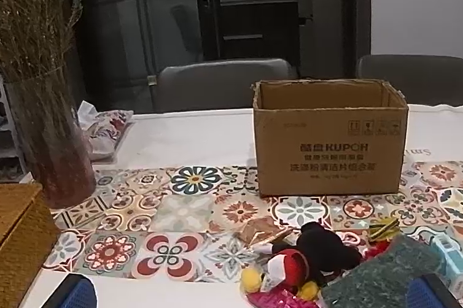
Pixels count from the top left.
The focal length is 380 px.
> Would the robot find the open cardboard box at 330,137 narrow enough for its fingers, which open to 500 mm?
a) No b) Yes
b)
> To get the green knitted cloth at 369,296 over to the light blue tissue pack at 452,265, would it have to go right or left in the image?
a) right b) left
a)
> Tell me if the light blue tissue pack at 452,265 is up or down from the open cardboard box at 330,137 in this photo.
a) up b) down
b)
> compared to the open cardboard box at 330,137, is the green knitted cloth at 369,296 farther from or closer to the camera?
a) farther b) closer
b)
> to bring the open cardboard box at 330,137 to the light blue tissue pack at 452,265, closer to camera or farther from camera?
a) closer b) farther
a)
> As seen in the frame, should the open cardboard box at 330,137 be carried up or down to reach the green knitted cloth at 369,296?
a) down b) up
a)
